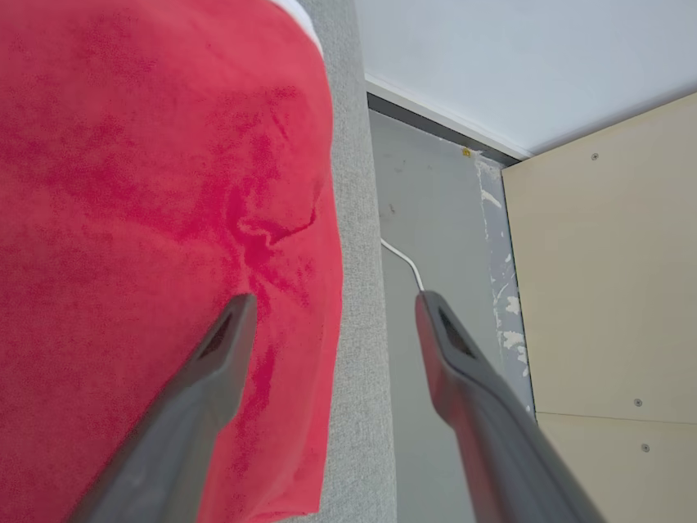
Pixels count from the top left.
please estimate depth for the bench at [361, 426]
18.8 cm

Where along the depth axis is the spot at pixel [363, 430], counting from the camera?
18.8 cm

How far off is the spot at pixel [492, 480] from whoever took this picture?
6.3 cm

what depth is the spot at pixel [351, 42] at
25.6 cm

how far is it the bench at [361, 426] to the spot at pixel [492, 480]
13.3 cm

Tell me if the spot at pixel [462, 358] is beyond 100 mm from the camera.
Nope

